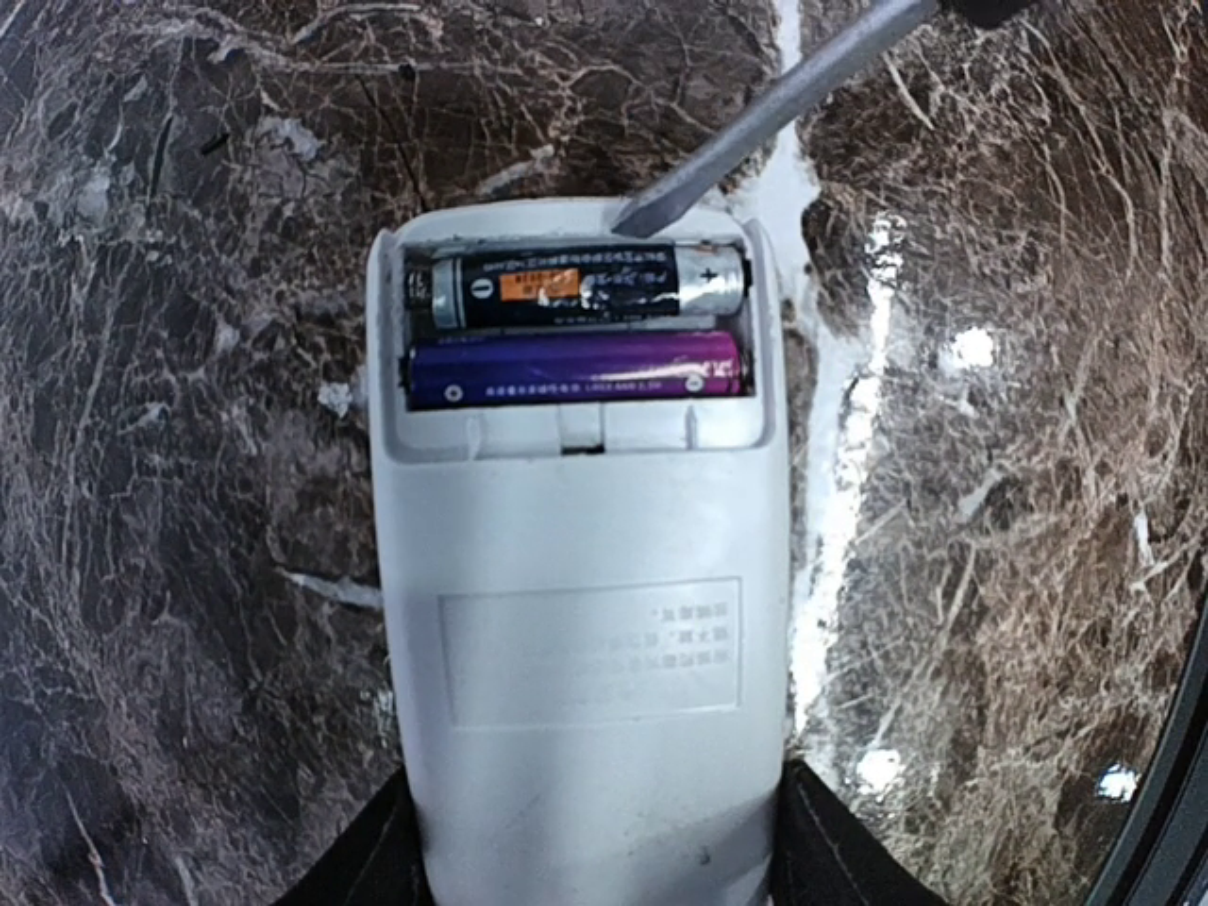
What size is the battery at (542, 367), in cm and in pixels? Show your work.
True span ≈ 4.3 cm
Endpoints: (408, 374), (740, 359)
Apparent span = sqrt((740 - 408)^2 + (374 - 359)^2) = 332 px
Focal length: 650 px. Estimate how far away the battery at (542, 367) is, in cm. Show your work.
Depth = focal length * true span / apparent span = 650 * 4.3 / 332 = 8.4 cm
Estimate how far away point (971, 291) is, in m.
0.092
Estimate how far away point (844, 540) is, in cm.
9.5
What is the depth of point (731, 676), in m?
0.079
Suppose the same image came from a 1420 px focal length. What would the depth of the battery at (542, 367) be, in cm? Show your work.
Depth = focal length * true span / apparent span = 1420 * 4.3 / 332 = 18.4 cm
